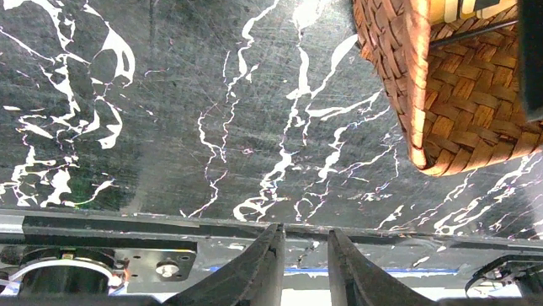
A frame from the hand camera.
| measured depth of the woven tray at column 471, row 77 (millimetres) | 155 |
| the woven tray side relative to gripper (left/right) | right |
